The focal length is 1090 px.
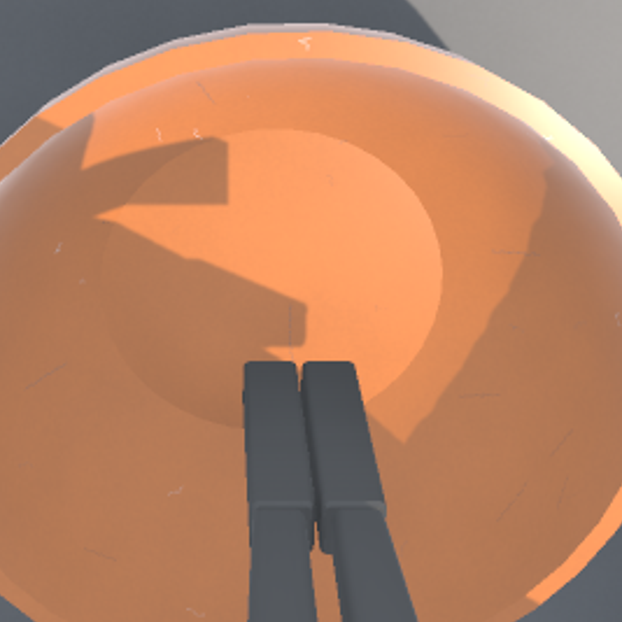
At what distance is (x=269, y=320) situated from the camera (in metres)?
0.175

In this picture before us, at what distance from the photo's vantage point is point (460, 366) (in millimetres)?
177

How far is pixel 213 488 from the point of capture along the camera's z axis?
0.182 m

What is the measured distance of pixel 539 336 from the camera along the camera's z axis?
0.167 meters

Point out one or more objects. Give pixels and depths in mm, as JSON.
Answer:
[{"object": "bowl", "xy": [297, 257], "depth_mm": 169}]

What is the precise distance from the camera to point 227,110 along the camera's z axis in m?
0.152

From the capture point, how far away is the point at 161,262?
0.168m

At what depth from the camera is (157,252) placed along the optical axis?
0.167 metres
